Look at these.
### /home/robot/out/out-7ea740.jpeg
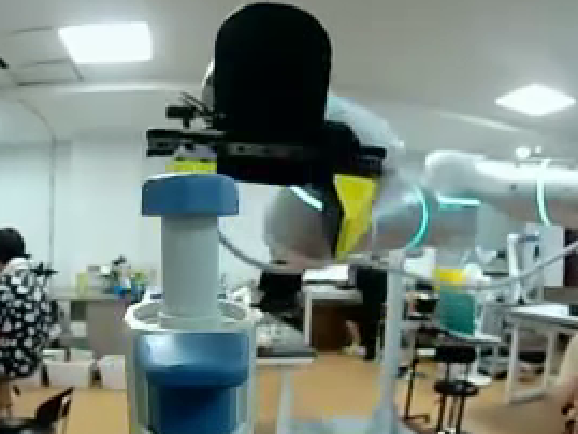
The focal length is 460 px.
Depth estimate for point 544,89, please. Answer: Point 544,89 sits about 3.54 meters away.
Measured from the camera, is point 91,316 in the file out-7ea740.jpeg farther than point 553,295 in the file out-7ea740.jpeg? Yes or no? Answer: No
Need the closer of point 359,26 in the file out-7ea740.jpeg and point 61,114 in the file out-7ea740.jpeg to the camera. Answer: Point 359,26 in the file out-7ea740.jpeg is in front.
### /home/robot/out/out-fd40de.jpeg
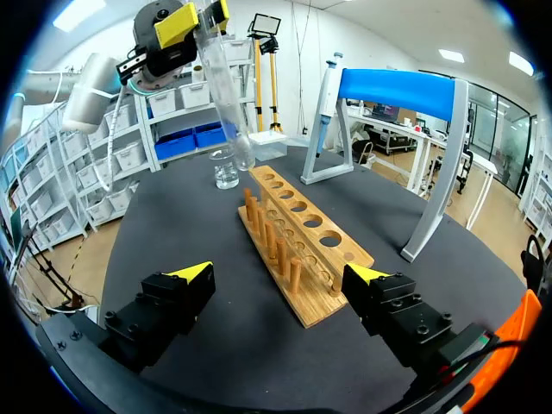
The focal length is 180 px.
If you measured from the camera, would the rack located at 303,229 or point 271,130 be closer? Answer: The rack located at 303,229 is the nearer one.
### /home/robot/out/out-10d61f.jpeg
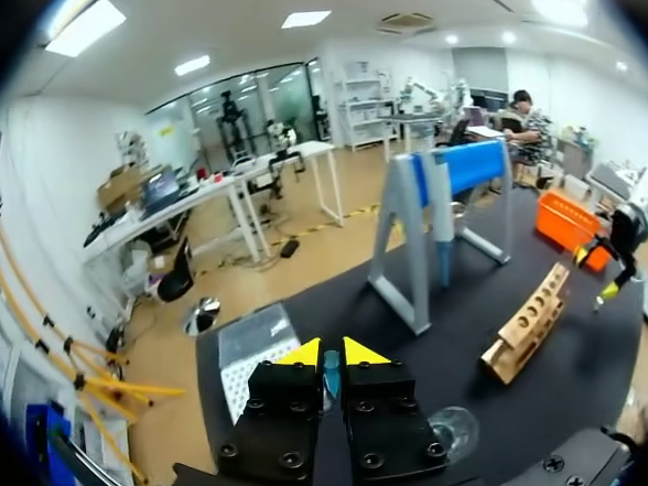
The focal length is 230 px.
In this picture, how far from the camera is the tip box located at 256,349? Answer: It's 0.32 meters away.
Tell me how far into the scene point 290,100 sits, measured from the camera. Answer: Estimated at 4.91 meters.
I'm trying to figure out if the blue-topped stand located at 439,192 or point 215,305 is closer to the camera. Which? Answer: The blue-topped stand located at 439,192 is closer.
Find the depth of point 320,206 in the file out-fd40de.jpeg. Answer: Roughly 0.35 meters from the viewpoint.
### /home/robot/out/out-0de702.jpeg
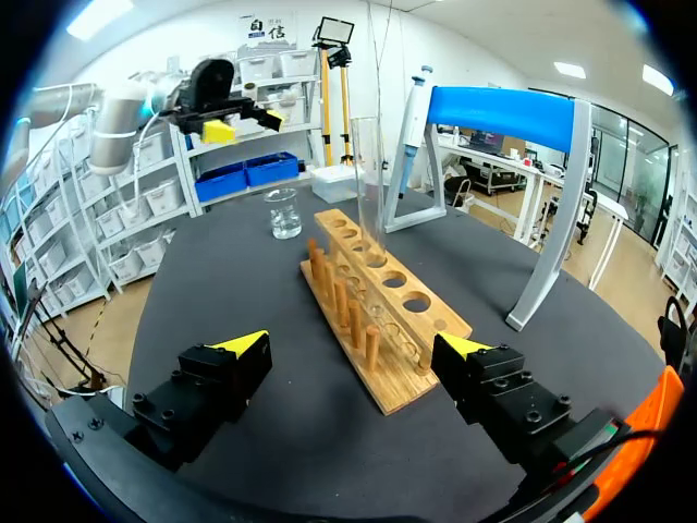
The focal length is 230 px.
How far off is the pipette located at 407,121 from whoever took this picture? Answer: It's 0.30 meters away.
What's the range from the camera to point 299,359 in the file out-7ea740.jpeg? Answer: Roughly 1.79 meters.
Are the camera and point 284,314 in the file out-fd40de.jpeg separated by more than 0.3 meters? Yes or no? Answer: No
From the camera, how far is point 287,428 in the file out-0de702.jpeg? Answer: Somewhere near 0.15 meters.
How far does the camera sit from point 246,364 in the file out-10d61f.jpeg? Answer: Looks like 0.30 meters.
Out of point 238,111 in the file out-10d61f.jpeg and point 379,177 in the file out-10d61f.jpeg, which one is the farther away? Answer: I'd go with point 379,177 in the file out-10d61f.jpeg.
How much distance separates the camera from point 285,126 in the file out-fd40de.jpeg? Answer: Around 2.48 meters.
